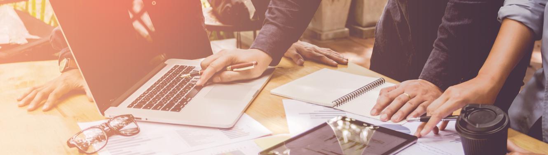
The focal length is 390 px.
Comparing how far the spot at <166, 11> and the silver pen at <428, 118> are from the camera, the farther is the spot at <166, 11>.
Looking at the spiral binding wire at <358, 91> and the spot at <187, 119>, the camera sits closer to the spot at <187, 119>.
From where the picture was taken, the laptop keyboard at <169, 91> is about 33.5 inches away.
